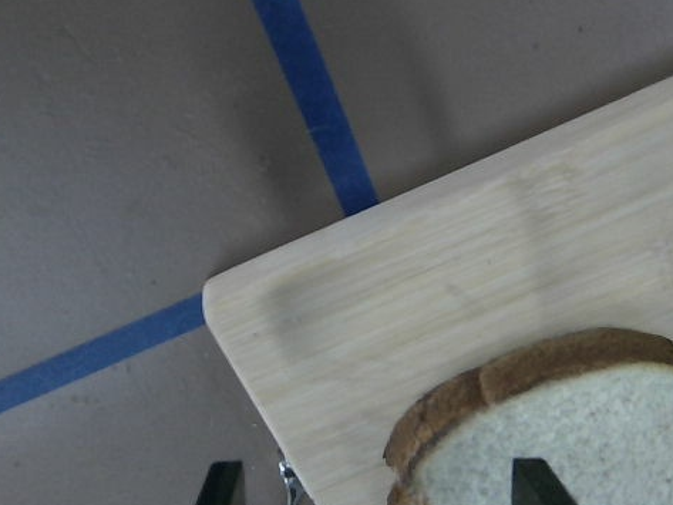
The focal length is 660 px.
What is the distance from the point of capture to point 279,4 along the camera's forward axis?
0.493 ft

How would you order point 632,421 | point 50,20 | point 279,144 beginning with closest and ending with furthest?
point 50,20, point 279,144, point 632,421

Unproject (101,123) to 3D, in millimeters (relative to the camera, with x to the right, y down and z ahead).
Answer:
(-56, -31, 155)

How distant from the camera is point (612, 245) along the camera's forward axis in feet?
0.582

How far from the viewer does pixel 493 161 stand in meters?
0.172

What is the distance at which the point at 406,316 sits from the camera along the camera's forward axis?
0.581ft

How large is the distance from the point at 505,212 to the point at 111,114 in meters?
0.100

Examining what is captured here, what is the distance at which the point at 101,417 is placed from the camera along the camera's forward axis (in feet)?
0.633

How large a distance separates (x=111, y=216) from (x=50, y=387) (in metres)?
0.056

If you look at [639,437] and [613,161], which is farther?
[639,437]

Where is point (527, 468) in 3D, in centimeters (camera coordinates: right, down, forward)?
(4.1, 4.7, 14.3)

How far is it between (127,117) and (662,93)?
134mm

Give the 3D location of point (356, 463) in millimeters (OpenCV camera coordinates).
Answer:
(6, 63, 198)

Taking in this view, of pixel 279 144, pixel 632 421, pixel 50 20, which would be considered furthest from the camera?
pixel 632 421

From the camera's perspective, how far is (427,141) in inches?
6.72

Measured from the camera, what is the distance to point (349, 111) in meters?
0.164

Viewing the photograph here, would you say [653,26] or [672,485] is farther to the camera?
[672,485]

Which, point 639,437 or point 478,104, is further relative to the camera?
point 639,437

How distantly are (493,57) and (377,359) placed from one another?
0.278 ft

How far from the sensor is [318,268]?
0.552 feet

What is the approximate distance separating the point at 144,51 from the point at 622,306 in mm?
144

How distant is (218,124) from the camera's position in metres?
0.160

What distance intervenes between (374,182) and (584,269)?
0.062 metres
